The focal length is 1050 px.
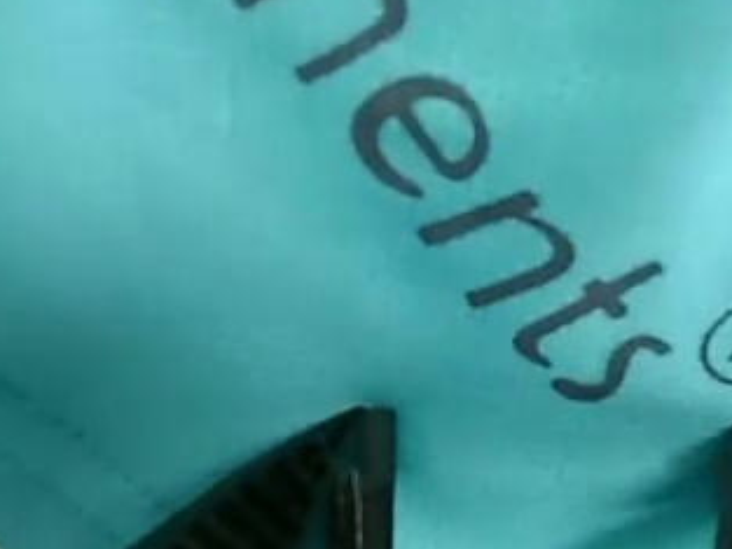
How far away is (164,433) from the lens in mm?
123

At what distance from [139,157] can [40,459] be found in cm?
4.1

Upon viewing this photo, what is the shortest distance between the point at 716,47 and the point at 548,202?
2.2 centimetres

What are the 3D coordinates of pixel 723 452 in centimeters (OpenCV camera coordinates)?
(4.2, 2.1, 12.3)

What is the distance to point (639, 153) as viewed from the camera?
103 millimetres

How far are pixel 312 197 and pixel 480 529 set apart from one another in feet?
0.164

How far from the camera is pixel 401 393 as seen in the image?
0.394 feet

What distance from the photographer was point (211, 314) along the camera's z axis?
0.375 ft

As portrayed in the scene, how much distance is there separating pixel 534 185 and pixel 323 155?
21 mm

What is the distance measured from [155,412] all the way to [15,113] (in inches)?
1.48

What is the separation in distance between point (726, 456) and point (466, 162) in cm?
4.8

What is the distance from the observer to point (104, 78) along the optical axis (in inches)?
3.95

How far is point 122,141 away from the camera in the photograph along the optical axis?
10.4 cm

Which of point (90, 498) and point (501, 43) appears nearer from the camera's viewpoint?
point (501, 43)

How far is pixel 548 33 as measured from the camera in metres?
0.098

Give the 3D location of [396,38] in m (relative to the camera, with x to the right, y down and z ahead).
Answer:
(0.003, -0.022, 0.099)

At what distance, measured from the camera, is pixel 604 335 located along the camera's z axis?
11.5 cm

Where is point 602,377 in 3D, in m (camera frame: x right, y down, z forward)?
(0.027, 0.012, 0.118)

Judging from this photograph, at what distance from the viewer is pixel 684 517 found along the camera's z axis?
0.424ft

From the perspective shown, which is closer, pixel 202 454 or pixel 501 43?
pixel 501 43
